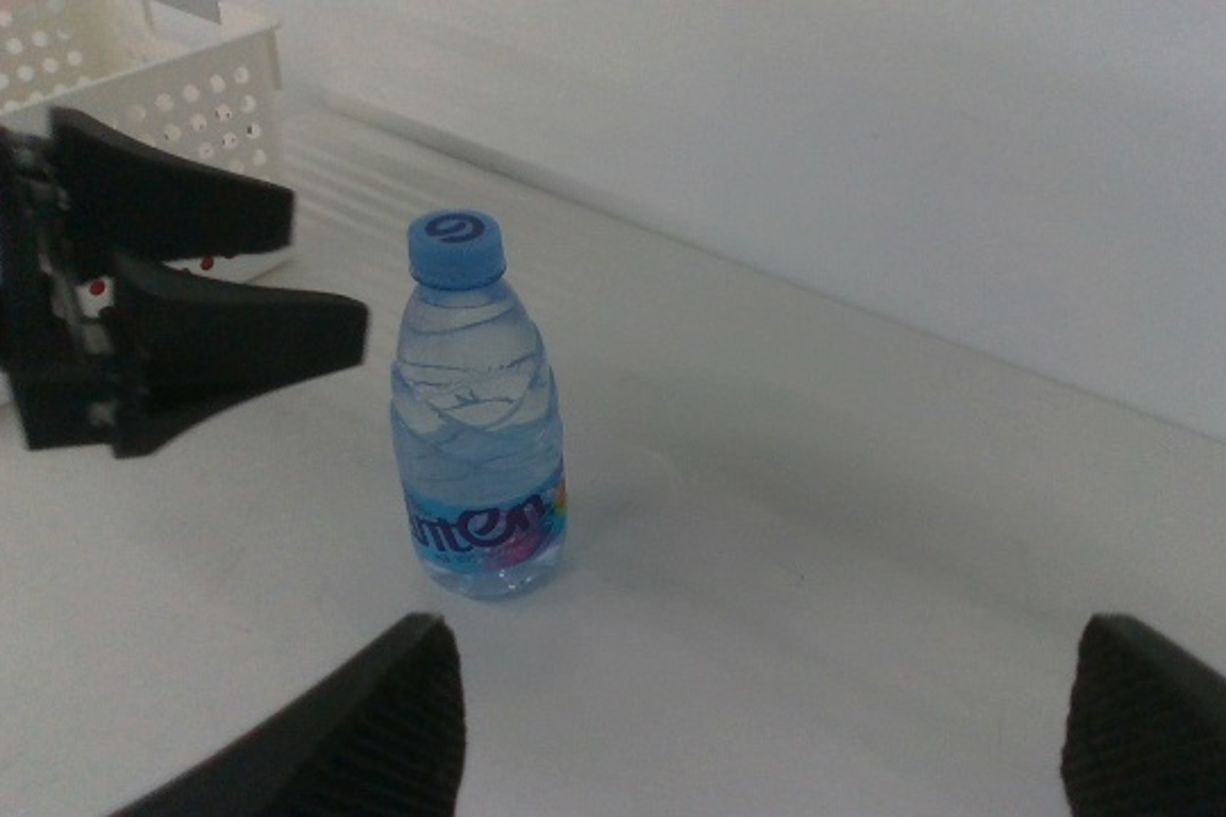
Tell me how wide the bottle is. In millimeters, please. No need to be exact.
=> 62 millimeters
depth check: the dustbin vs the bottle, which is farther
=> the dustbin
